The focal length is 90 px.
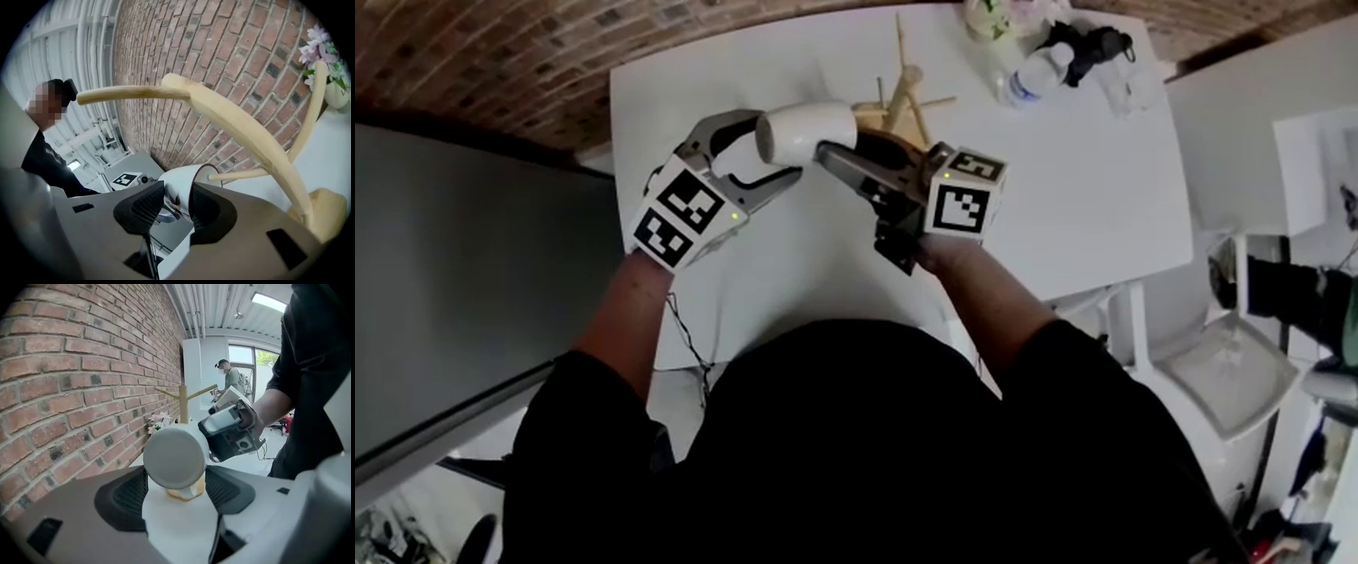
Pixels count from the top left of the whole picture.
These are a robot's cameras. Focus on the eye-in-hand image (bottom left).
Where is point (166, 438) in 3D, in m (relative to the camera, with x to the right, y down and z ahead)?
(-0.007, 0.012, 0.074)

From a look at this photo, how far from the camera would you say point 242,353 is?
199.3cm

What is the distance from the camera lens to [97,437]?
264 mm

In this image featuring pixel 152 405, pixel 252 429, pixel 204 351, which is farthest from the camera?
pixel 204 351

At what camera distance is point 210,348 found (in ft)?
6.49

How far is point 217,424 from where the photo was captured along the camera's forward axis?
0.12 meters

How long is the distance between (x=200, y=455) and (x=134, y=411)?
0.46 meters

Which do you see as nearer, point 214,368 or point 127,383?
point 127,383

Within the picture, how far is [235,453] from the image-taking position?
6.45 inches

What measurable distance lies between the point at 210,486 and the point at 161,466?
0.05 meters

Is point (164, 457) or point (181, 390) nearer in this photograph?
point (164, 457)

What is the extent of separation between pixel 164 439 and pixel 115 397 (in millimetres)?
374

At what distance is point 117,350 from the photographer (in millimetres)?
283

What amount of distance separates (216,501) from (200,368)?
5.171 feet

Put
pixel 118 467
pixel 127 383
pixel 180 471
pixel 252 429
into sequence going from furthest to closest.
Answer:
1. pixel 127 383
2. pixel 118 467
3. pixel 252 429
4. pixel 180 471

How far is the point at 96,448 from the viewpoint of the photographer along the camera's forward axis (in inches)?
10.10

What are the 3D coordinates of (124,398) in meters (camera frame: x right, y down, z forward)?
(-0.238, -0.121, 0.380)

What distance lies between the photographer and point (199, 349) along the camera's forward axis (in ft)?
3.70

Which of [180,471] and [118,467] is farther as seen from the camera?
[118,467]

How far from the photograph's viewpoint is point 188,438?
2.82 inches

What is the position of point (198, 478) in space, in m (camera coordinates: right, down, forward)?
(0.020, 0.050, 0.073)

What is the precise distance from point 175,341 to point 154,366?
85.4 centimetres

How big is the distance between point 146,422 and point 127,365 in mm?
348
